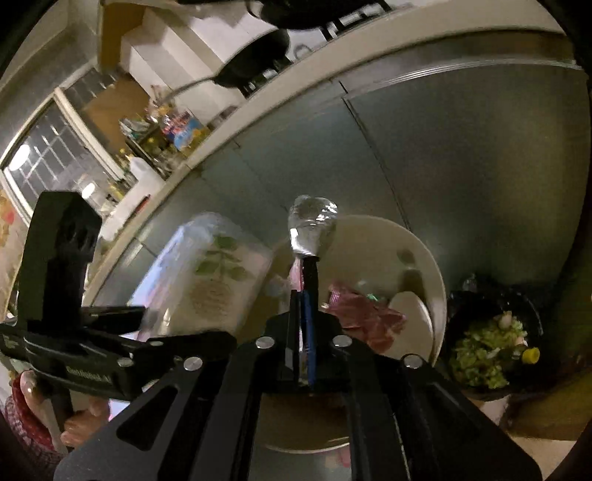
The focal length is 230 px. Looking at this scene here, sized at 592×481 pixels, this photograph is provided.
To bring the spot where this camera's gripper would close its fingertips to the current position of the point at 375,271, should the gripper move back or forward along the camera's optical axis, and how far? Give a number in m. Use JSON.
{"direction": "forward", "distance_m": 0.070}

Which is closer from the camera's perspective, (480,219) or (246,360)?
(246,360)

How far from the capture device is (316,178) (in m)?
0.46

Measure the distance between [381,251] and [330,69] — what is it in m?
0.24

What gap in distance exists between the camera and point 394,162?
312 millimetres

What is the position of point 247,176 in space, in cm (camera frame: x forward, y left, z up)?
(63.3, 14.7, 19.0)

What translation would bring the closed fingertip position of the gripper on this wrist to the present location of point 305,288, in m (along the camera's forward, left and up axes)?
(-0.010, -0.003, 0.012)

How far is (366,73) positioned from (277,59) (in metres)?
0.49

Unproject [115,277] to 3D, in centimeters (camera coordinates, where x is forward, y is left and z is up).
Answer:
(66.9, 70.9, -13.8)

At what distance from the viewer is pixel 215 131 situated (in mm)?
515

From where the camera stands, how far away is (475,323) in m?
0.41

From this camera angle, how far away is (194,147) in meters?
0.97

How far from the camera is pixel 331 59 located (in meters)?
0.22

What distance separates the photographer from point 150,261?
2.502 feet

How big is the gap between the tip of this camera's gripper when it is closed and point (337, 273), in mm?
112

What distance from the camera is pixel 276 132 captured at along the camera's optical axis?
41.4 cm

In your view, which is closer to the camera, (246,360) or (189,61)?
(246,360)

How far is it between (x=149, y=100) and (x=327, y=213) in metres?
1.58

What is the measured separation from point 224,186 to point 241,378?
810 millimetres

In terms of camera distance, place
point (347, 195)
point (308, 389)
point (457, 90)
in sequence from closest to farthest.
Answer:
point (308, 389), point (457, 90), point (347, 195)

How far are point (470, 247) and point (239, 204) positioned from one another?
759 millimetres

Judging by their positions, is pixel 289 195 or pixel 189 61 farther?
pixel 189 61

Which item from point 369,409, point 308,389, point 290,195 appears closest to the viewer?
point 369,409

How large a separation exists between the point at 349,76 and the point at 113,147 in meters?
1.52

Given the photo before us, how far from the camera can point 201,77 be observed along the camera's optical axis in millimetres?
916

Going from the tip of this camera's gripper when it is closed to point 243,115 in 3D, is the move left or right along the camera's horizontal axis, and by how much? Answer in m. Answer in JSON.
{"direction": "left", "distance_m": 0.113}

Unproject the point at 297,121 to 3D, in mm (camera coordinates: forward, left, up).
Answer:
(360, 1, 210)
